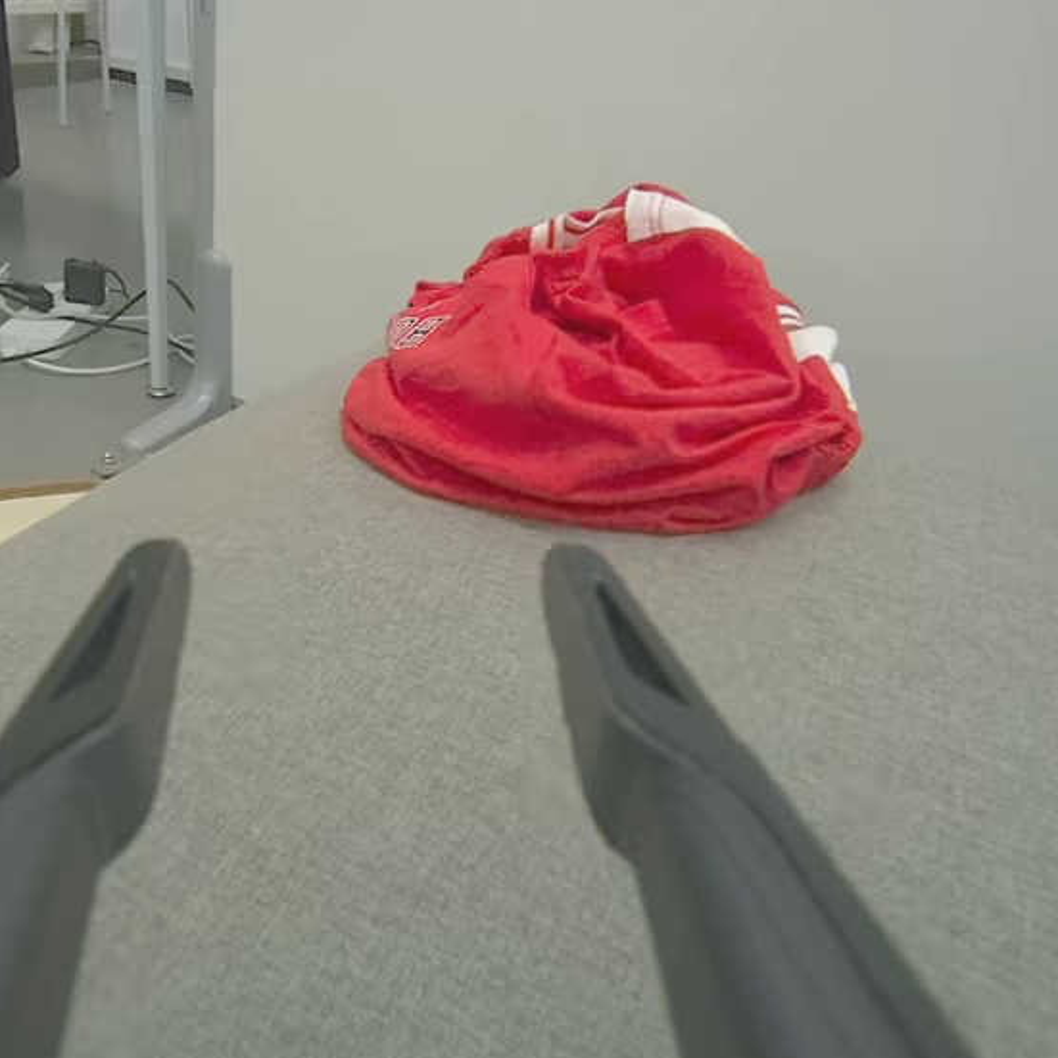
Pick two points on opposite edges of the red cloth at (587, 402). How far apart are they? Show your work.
Physical size ~ 16.3 cm
Edges: (431, 493), (778, 292)
Size in pixels = sqrt((778 - 431)**2 + (493 - 292)**2) = 401 px
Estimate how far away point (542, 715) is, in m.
0.266
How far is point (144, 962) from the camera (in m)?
0.206
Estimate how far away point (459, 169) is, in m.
0.861
